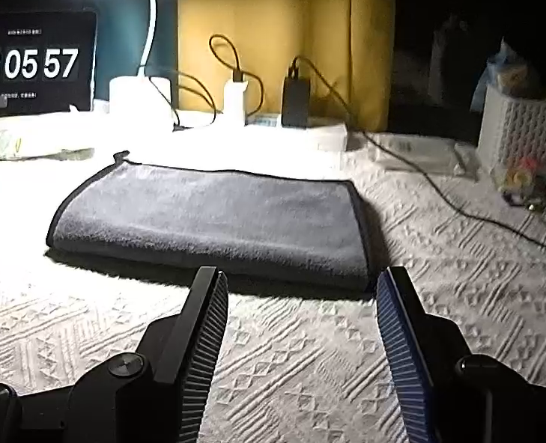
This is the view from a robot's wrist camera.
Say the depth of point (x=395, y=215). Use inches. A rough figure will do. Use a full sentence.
From where the picture was taken, point (x=395, y=215) is about 19in away.
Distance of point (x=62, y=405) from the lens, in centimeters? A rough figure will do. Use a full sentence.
The z-distance from the camera to point (x=62, y=405) is 8cm.
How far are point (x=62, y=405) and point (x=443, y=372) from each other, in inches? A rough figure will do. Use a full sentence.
The distance from point (x=62, y=405) to point (x=443, y=372) is 3in.
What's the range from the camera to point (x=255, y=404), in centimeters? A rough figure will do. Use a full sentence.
In this image, the depth of point (x=255, y=404) is roughly 28cm.
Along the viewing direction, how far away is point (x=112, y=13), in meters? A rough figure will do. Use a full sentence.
The z-distance from the camera to point (x=112, y=13) is 0.64m.
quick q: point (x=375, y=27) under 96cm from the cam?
yes
